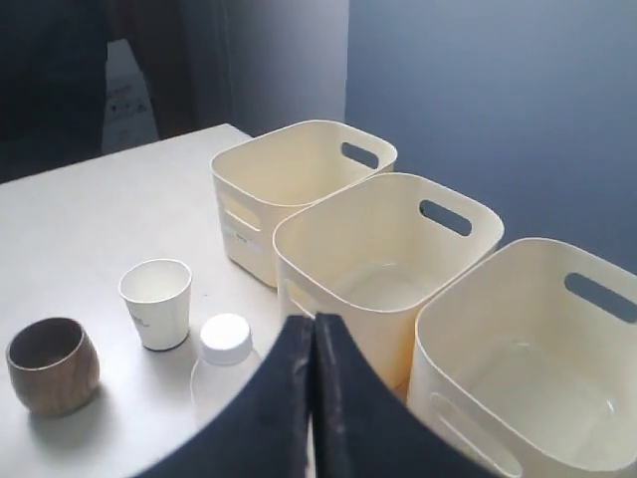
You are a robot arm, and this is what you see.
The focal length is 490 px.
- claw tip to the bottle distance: 27cm.
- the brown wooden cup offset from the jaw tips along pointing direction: 26cm.
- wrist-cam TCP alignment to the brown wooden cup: Left: 24cm, down: 22cm.
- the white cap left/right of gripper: Left.
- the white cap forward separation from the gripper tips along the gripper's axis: 22cm.
